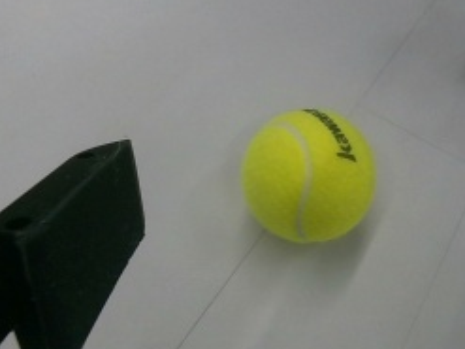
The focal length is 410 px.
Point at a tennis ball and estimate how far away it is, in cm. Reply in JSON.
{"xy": [309, 161], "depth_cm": 17.7}
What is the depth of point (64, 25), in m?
0.292
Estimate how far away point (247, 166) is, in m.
0.193
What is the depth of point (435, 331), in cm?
20.8
